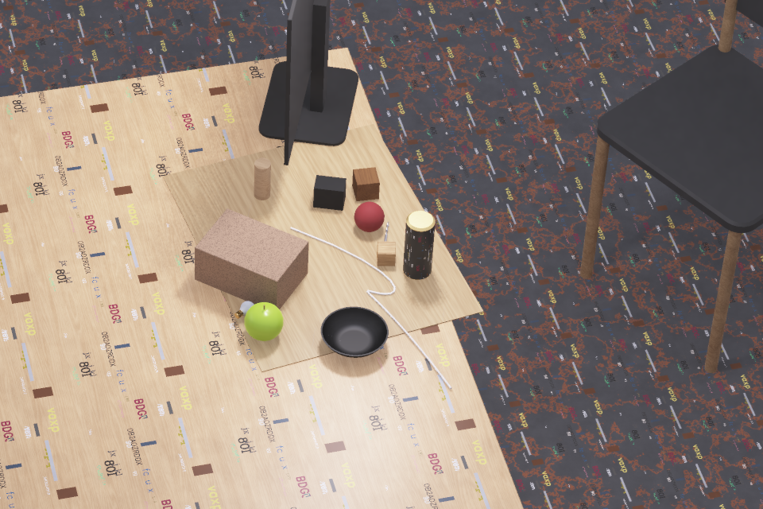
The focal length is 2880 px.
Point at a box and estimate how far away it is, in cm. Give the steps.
Position in the image: (251, 259)
Edges: (201, 240), (301, 281)
Size in the image = √((301 − 201)² + (281 − 240)²) = 108 px
Actual size ≈ 19.8 cm
Depth = focal length × actual size ÷ size in the image = 2880 × 19.8 ÷ 108 = 528.0 cm
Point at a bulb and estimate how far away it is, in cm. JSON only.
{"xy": [243, 309], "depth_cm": 520.2}
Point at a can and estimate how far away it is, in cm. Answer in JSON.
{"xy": [419, 245], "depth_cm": 523.3}
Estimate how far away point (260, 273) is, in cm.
518.1
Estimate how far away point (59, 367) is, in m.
5.12
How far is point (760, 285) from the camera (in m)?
6.49
